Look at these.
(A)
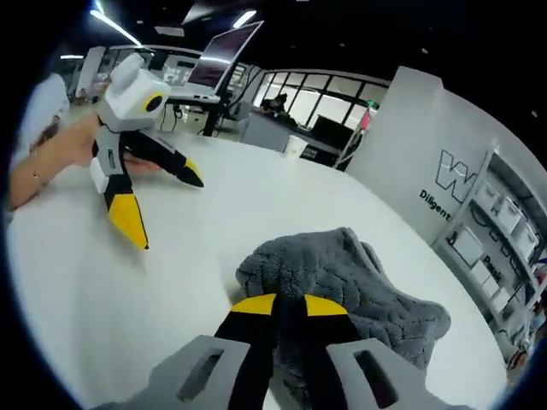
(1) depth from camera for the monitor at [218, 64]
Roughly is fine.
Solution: 0.3 m.
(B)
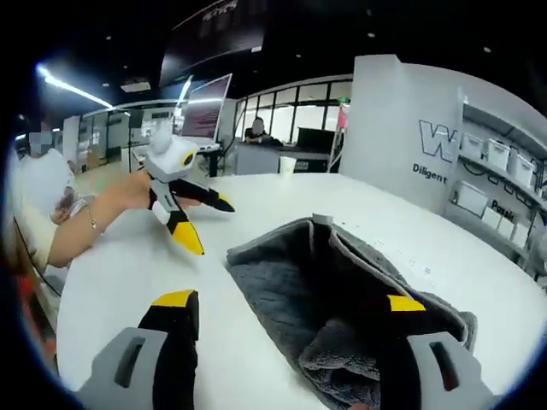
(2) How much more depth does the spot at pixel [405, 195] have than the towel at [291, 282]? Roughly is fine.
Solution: 1.9 m.
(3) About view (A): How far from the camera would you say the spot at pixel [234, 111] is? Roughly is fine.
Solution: 4.6 m.
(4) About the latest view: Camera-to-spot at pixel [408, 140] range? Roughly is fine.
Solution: 1.9 m.
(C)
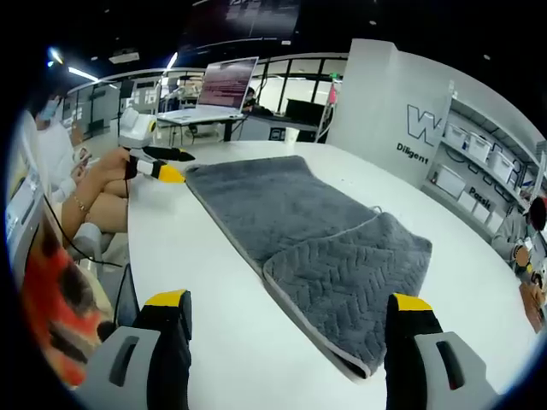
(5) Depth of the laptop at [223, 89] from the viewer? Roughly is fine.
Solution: 0.6 m.
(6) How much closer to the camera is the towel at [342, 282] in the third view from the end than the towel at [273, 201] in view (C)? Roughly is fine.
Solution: 0.2 m.
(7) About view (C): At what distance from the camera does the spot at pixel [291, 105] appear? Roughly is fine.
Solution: 3.5 m.
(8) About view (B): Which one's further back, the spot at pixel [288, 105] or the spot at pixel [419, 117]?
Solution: The spot at pixel [288, 105].
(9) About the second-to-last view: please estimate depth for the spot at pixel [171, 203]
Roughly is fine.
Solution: 0.2 m.
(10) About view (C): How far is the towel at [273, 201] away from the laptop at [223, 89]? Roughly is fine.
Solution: 0.6 m.
